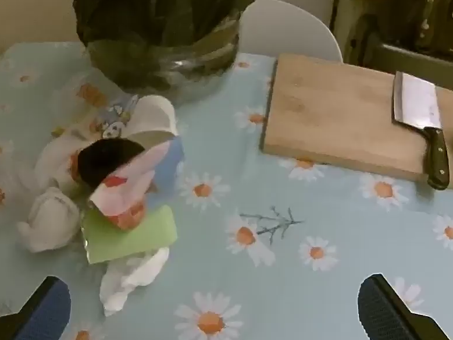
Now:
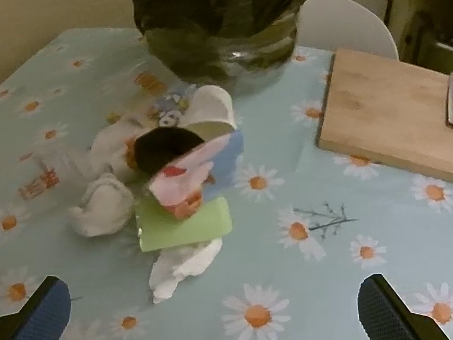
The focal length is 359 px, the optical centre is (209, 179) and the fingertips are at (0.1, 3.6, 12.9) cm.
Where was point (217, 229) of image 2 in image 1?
[163, 238]
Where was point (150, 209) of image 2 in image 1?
[95, 221]
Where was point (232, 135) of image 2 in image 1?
[171, 143]
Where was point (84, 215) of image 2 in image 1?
[30, 230]
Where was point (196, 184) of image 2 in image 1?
[138, 193]
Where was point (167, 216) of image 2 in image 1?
[111, 227]
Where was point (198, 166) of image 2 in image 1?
[139, 175]
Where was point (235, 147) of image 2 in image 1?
[176, 155]
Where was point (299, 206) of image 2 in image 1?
[245, 211]
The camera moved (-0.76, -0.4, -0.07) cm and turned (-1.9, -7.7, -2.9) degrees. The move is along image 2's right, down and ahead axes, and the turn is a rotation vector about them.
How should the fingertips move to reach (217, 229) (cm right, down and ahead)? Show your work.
In image 1: (163, 238)
Lens distortion: small
With the camera's turn undone = (163, 238) rotated by (1.9, 7.7, 2.9) degrees = (209, 224)
Parallax in x = 209 − 217 = -8 px, too small to triangulate
Depth by eye ≈ 31.9 cm
Right of the camera = (x − centre x) × depth ÷ focal length = (217 − 209) × 31.9 ÷ 359 = 0.7 cm
Down from the camera = (y − centre y) × depth ÷ focal length = (229 − 179) × 31.9 ÷ 359 = 4.4 cm
Offset = (right, down, depth) − fingertips = (0.7, 4.4, 31.9) − (0.1, 3.6, 12.9) = (0.6, 0.8, 19.0) cm
If I closed now, would that point be between the fingertips? no
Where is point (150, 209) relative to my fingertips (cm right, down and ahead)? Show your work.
In image 1: (95, 221)
Lens distortion: small
With the camera's turn undone = (95, 221) rotated by (1.9, 7.7, 2.9) degrees = (145, 203)
Parallax in y = 203 − 209 = -6 px, too small to triangulate
Depth by eye ≈ 31.5 cm
Right of the camera = (x − centre x) × depth ÷ focal length = (150 − 209) × 31.5 ÷ 359 = -5.2 cm
Down from the camera = (y − centre y) × depth ÷ focal length = (209 − 179) × 31.5 ÷ 359 = 2.6 cm
Offset = (right, down, depth) − fingertips = (-5.2, 2.6, 31.5) − (0.1, 3.6, 12.9) = (-5.3, -1.0, 18.6) cm
If I closed now, would that point be between the fingertips? no
